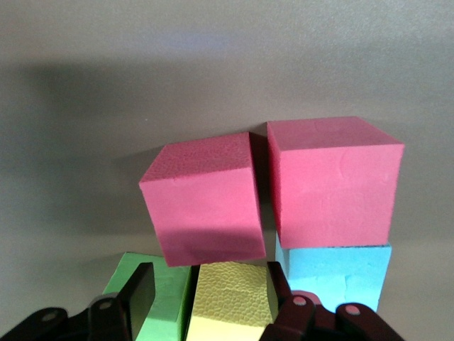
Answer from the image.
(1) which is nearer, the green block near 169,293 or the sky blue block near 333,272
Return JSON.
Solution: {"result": "sky blue block"}
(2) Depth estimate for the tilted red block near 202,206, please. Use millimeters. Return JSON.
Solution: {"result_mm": 142}
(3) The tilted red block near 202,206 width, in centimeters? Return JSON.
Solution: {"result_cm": 5.8}
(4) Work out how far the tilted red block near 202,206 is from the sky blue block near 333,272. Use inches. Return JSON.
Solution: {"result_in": 3.6}
